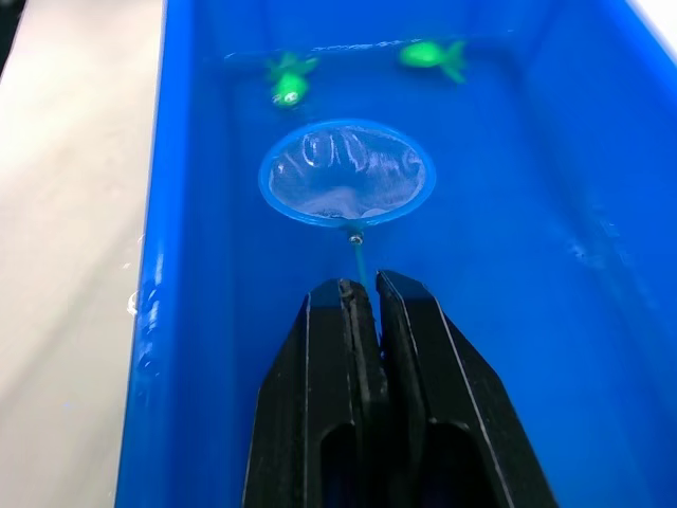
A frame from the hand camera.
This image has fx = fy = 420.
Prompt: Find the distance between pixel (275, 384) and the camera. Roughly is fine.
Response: 6 centimeters.

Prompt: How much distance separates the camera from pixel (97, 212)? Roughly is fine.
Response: 23 centimeters.

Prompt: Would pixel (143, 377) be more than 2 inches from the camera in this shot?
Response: Yes.

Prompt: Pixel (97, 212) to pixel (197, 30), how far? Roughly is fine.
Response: 12 centimeters.

